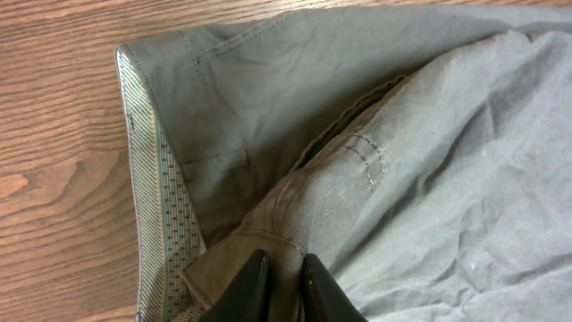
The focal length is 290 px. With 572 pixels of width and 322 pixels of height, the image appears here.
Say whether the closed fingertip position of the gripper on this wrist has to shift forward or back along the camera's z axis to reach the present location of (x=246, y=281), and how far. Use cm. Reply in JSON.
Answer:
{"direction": "back", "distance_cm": 2.5}

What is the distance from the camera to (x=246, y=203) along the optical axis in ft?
0.689

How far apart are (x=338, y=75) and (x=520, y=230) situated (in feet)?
0.650

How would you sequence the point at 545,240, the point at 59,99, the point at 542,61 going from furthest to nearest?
the point at 545,240, the point at 542,61, the point at 59,99

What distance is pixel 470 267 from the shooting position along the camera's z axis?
235mm

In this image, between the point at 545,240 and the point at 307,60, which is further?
the point at 545,240

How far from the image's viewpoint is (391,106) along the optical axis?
0.631 ft

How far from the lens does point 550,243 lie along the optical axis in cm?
24.2

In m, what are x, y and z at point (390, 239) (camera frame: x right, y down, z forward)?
(0.077, 0.058, 0.217)

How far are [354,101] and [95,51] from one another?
17.7cm

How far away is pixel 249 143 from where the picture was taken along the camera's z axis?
0.680 ft

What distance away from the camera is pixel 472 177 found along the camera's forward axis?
220 mm

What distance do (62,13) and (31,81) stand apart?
48 mm

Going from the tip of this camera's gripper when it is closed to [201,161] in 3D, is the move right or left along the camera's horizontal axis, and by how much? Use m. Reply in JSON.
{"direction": "left", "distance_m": 0.059}

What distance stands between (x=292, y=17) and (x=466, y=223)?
20.5 cm

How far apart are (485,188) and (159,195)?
0.247 meters

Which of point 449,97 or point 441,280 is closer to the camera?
point 449,97

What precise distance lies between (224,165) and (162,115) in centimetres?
5.3

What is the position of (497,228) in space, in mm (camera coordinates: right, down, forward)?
(171, 54, 234)

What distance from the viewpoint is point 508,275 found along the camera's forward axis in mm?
241

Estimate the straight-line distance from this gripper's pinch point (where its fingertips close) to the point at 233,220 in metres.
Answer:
0.119

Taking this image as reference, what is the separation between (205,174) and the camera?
0.668 ft

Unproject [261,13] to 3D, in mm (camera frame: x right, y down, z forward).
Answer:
(-17, -99, 194)

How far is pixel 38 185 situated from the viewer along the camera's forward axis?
203 millimetres

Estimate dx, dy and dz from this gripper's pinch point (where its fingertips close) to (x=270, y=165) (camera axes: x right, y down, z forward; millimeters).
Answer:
(-11, -31, 116)

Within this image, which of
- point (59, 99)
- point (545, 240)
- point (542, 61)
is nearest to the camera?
point (59, 99)

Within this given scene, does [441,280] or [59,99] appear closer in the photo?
[59,99]
